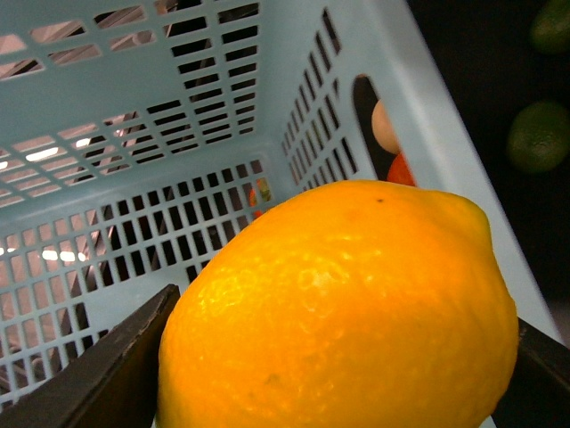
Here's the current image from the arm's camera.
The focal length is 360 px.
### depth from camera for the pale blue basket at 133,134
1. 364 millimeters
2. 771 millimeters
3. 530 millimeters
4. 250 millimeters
4

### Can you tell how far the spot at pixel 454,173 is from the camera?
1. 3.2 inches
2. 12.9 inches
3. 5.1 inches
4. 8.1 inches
3

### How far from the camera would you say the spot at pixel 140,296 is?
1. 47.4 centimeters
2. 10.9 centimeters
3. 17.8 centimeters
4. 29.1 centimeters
4

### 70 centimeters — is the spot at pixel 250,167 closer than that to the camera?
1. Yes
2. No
1

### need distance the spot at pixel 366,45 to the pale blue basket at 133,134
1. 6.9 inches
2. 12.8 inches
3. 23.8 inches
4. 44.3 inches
1

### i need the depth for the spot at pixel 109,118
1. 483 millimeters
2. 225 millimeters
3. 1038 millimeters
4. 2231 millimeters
2

